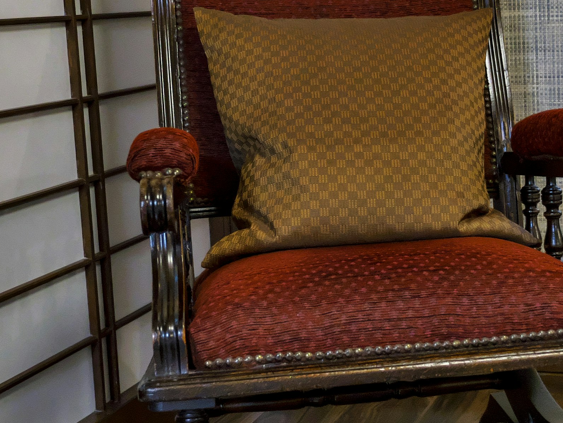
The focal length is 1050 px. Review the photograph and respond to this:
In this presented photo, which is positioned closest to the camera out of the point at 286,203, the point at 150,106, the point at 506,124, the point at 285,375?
the point at 285,375

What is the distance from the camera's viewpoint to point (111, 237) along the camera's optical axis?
186cm

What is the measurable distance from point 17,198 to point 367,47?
0.58 meters

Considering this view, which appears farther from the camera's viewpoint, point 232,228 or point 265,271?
point 232,228

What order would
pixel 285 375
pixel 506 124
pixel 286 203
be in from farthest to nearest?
pixel 506 124
pixel 286 203
pixel 285 375

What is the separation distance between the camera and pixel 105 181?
184 cm

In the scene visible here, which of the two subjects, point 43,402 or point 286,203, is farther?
point 43,402

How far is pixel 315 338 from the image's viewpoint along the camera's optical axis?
3.63 feet

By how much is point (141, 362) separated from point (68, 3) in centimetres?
67

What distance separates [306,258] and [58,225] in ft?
1.97

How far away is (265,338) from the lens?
1107 millimetres

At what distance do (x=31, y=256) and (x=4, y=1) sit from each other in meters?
0.39

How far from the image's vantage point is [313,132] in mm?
1348

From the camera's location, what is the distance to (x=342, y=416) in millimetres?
1981

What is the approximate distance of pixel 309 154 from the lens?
4.39 ft

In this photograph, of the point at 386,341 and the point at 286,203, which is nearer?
the point at 386,341

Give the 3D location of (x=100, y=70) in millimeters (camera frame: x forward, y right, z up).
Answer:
(1826, -308, 242)

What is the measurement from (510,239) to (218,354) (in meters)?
0.48

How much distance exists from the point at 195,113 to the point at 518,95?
751 mm

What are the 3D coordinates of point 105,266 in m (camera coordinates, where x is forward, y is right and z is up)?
(1.83, -0.30, -0.09)

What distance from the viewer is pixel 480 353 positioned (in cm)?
112

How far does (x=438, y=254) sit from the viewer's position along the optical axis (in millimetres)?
1228

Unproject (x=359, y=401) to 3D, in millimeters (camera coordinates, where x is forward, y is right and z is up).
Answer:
(1370, 103, -248)
